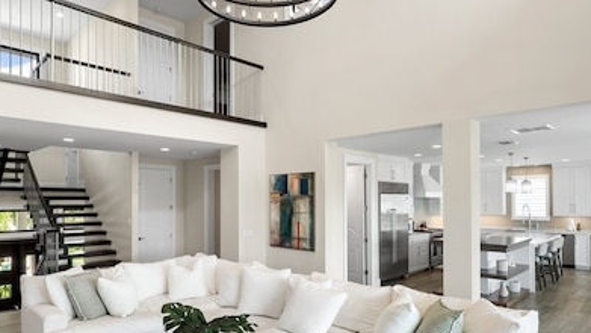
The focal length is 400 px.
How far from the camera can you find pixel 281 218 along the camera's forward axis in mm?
6405

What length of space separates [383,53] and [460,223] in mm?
2338

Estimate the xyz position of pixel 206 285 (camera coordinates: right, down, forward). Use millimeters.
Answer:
(-1146, 1518, 4869)

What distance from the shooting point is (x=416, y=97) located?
4.97m

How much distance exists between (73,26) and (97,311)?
730 cm

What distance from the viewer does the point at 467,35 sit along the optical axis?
462 centimetres

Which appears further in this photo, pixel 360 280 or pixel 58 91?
pixel 360 280

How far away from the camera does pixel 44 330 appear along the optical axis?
3328mm

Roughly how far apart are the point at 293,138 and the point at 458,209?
2794 mm

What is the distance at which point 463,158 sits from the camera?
452 cm

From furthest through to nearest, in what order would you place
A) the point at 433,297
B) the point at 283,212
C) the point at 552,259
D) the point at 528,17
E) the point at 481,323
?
the point at 552,259, the point at 283,212, the point at 528,17, the point at 433,297, the point at 481,323

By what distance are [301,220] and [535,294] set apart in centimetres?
429

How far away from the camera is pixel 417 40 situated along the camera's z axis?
4994mm

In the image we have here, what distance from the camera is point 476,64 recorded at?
14.9 ft

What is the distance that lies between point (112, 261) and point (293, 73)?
4649mm

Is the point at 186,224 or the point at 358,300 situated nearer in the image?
the point at 358,300

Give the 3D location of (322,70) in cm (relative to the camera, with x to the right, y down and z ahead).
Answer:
(37, -138, 601)

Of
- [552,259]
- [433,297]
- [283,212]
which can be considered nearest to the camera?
[433,297]

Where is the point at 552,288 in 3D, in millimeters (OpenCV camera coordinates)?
(4656, 2253, 7427)

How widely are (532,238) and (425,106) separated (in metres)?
4.30

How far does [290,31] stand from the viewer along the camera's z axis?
6473 millimetres

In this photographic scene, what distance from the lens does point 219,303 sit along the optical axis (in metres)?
4.41

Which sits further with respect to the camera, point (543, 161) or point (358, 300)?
point (543, 161)
